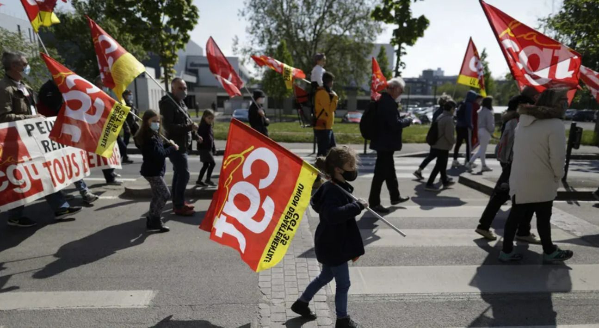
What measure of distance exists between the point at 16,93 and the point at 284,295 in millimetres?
4453

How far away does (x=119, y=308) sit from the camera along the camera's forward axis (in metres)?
3.59

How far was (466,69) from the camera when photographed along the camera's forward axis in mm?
9523

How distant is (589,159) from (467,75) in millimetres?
7196

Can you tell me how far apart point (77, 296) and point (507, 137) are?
5.27m

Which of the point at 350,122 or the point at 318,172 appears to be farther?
the point at 350,122

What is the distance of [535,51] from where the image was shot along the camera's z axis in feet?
16.3

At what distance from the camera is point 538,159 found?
432 centimetres

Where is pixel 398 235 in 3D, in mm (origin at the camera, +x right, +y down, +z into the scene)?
(1331, 964, 5570)

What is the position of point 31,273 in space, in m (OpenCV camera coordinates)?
(-2.77, 1.13, 4.27)

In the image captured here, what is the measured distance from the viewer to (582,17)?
46.6 ft

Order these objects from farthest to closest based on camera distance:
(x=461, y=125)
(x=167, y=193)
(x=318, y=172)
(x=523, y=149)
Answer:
(x=461, y=125), (x=167, y=193), (x=523, y=149), (x=318, y=172)

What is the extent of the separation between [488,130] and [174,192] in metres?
7.27

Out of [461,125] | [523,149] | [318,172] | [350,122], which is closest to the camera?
[318,172]

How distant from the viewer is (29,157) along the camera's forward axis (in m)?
5.53

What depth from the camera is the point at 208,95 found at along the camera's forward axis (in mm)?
63938

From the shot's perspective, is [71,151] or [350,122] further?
[350,122]

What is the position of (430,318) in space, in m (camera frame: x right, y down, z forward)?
(1.10, 1.30, 3.49)

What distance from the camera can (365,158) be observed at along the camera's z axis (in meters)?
12.8

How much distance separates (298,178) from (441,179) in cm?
619

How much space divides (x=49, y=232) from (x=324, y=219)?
14.0 feet

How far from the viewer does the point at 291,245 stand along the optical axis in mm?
5109

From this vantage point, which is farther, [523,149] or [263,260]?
[523,149]
